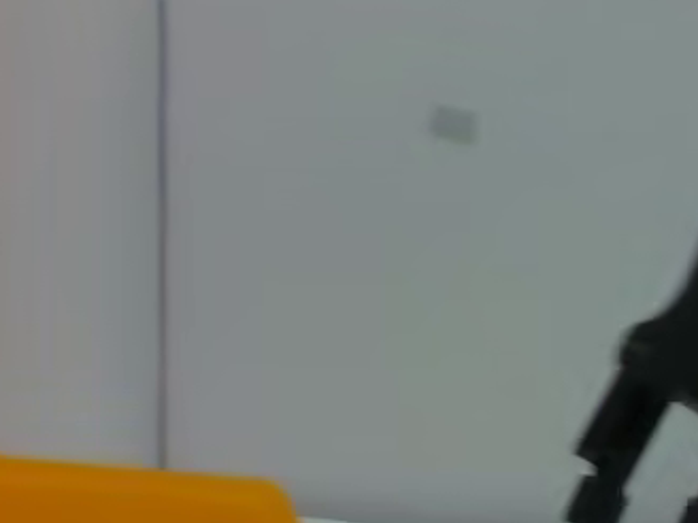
What's the camera's distance to the surface at x=416, y=311, in cm? Answer in JSON. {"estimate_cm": 82.0}
Are the camera and the surface at x=513, y=422 separated by more than 53cm? Answer in JSON. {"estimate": true}
depth of the surface at x=620, y=22
In cm, please. Answer in JSON. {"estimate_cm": 77.7}
Estimate depth: the surface at x=660, y=226. In cm, please. Answer in JSON. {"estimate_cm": 78.2}
Could you estimate how far the surface at x=496, y=54 is from the camera, in cm? Answer in JSON. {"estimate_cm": 79.5}
distance from camera to the surface at x=328, y=370, in cm? Answer in JSON. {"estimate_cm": 83.5}
What is the depth value of the surface at x=454, y=451, in cm? Answer in JSON. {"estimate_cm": 82.0}
What is the direct line distance between the surface at x=416, y=311 and the surface at x=496, y=54, in cm? Answer in JSON. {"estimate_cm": 16.6}
